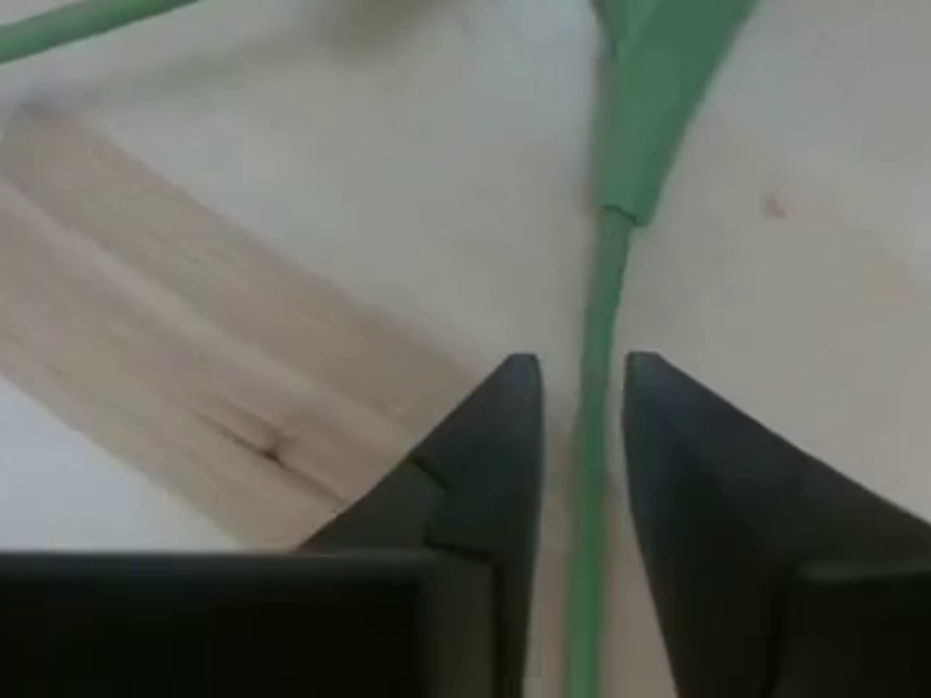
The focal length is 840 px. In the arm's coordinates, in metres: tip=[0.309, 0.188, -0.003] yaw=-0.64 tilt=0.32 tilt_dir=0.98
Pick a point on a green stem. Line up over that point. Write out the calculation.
Green stem: at (596, 352)
Spot straight below the gripper: (577, 367)
Gap right in the picture ≈ 0.002 m
Gap up in the picture ≈ 0.002 m
Picture right, in the arm's axes = (cos(yaw), sin(yaw)) = (cos(-0.64), sin(-0.64)) = (0.802, -0.597)
Picture up, in the arm's axes = (-sin(yaw), cos(yaw)) = (0.597, 0.802)
Move = gap right × picture right + gap up × picture up = 0.002 × (0.802, -0.597) + 0.002 × (0.597, 0.802) = (0.003, 0.000) m
Target = tip + move = (0.309, 0.188) + (0.003, 0.000) = (0.312, 0.188) m
Distance to move = √(0.003² + 0.000²) = 0.003 m
Lined up to begin with (within 0.02 m)? 0.003 < 0.02, so yes
